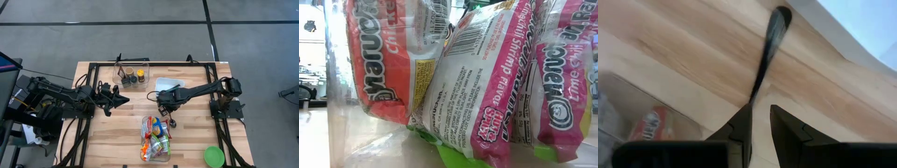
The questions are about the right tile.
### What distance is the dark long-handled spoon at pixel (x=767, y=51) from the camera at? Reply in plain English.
The dark long-handled spoon at pixel (x=767, y=51) lies at roughly 15.3 centimetres from the camera.

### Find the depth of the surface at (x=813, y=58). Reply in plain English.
As far as I can tell, the surface at (x=813, y=58) is 15.3 centimetres from the camera.

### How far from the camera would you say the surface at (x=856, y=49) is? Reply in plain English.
The distance from the camera to the surface at (x=856, y=49) is 14.7 centimetres.

